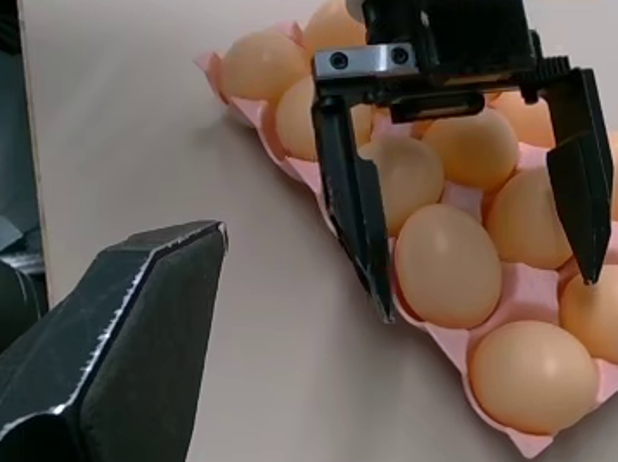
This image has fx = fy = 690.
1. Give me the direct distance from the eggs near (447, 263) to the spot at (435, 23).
approx 8.6 cm
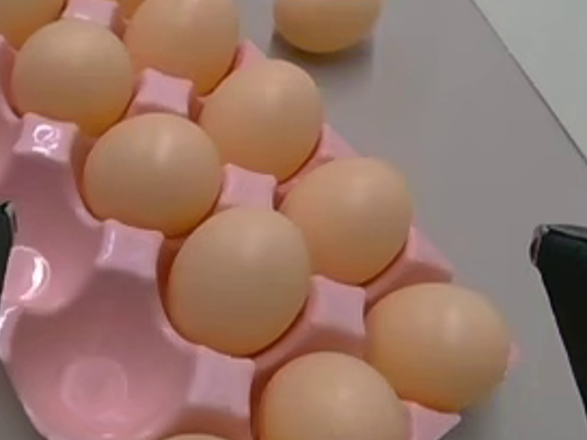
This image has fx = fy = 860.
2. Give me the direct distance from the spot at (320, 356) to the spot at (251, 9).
approx 16.7 cm
